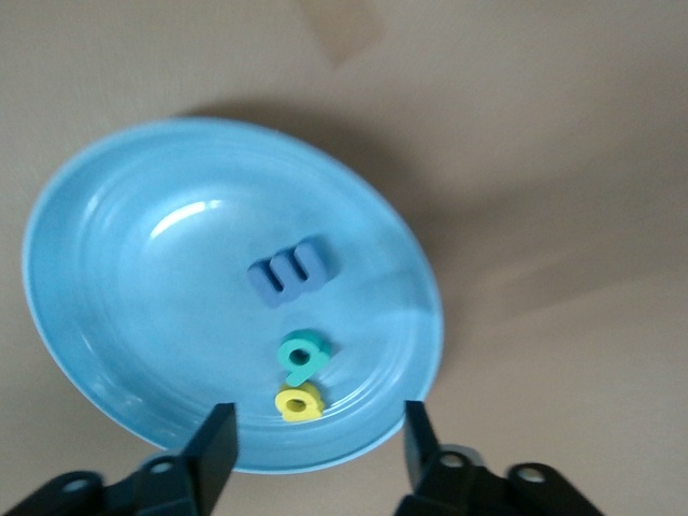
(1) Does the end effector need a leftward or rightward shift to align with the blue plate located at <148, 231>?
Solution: Left.
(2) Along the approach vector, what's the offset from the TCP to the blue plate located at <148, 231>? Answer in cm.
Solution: Still 4.2 cm.
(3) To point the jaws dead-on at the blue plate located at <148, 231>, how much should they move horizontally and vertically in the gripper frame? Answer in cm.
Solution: Move the gripper 8.5 cm to the left and 7.4 cm up.
